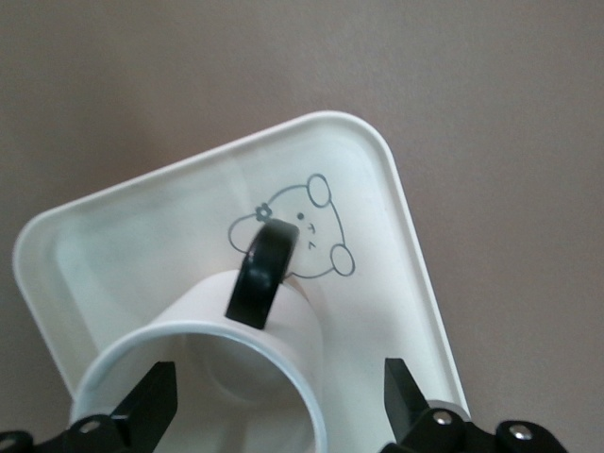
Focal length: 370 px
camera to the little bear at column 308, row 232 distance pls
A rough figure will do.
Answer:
I'd say 21 centimetres.
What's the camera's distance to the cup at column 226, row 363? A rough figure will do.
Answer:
Roughly 22 centimetres from the viewpoint.
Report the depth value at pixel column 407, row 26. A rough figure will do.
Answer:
It's about 19 centimetres away.
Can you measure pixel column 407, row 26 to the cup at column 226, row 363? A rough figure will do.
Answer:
Looks like 22 centimetres.
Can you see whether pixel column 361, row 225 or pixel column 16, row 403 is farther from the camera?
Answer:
Pixel column 16, row 403, I'd say.
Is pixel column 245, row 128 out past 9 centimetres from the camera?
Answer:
yes
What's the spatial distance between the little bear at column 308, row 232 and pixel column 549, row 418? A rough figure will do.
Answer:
My estimate is 19 centimetres.
